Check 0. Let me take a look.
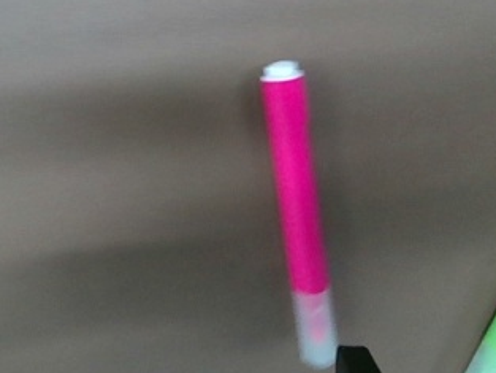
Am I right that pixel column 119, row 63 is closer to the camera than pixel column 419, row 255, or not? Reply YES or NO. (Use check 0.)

YES

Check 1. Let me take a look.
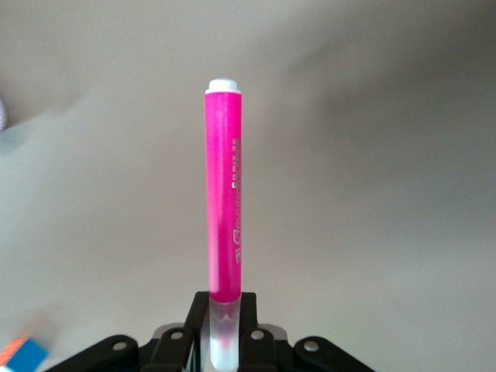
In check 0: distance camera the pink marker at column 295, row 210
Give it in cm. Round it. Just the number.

25

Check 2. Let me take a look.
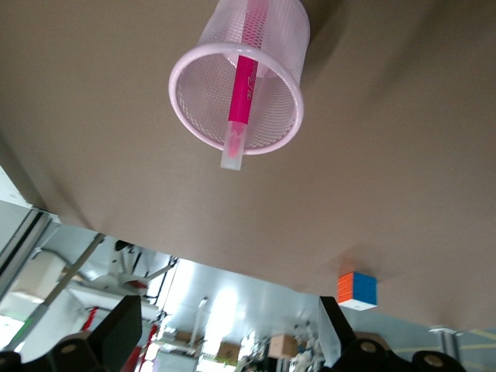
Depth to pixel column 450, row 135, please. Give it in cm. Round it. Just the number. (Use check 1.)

24

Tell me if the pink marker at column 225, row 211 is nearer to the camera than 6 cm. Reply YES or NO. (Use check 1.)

NO

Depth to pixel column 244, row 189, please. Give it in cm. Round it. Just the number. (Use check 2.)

45

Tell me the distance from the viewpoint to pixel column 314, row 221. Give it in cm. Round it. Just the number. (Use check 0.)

26

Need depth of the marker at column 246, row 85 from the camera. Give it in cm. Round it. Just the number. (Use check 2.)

21

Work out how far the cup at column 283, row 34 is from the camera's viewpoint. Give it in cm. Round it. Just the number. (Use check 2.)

18

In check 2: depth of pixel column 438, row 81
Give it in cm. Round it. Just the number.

25

